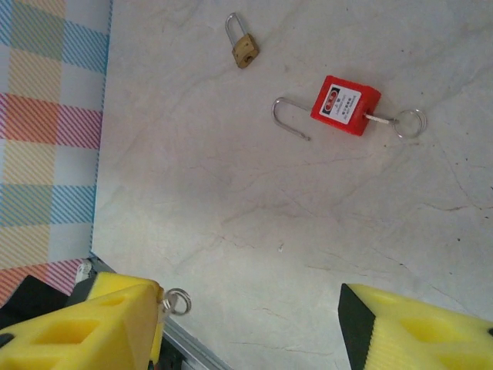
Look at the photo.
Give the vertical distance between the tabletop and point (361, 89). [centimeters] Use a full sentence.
Relative to the tabletop, the height of point (361, 89) is 2.1 cm.
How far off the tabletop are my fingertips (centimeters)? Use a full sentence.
The tool tip's height over the tabletop is 18.8 cm.
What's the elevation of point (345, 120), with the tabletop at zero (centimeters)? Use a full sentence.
Measured up from the tabletop, point (345, 120) is at 2.1 cm.
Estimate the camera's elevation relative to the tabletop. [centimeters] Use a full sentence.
The lens's height over the tabletop is 25.7 cm.
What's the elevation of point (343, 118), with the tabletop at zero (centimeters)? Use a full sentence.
Measured up from the tabletop, point (343, 118) is at 2.1 cm.
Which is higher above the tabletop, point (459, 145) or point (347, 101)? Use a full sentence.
Of point (459, 145) and point (347, 101), point (347, 101) is higher.
